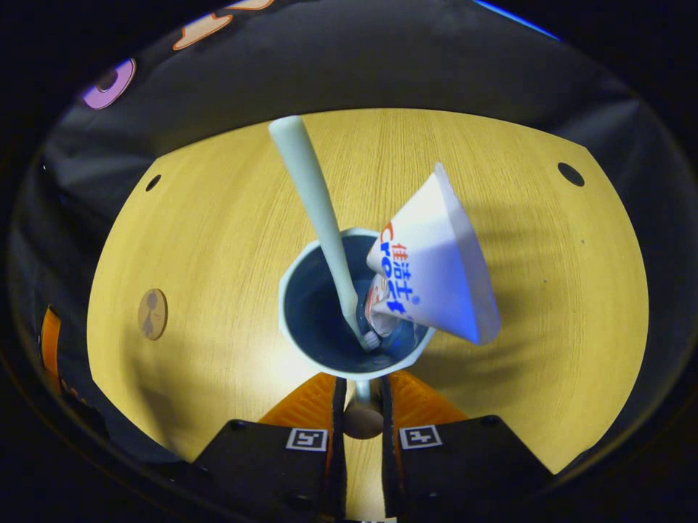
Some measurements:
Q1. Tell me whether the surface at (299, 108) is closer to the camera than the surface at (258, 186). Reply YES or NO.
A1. NO.

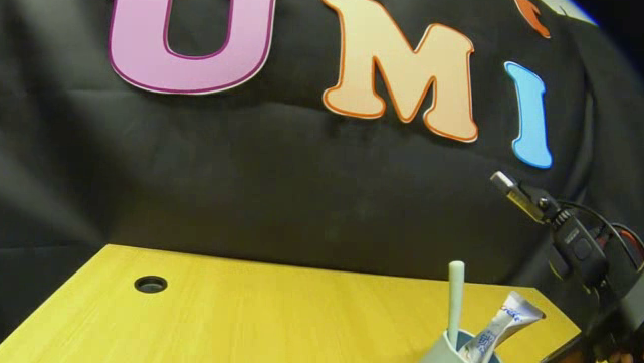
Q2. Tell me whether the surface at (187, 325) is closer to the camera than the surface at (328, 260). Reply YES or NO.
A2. YES.

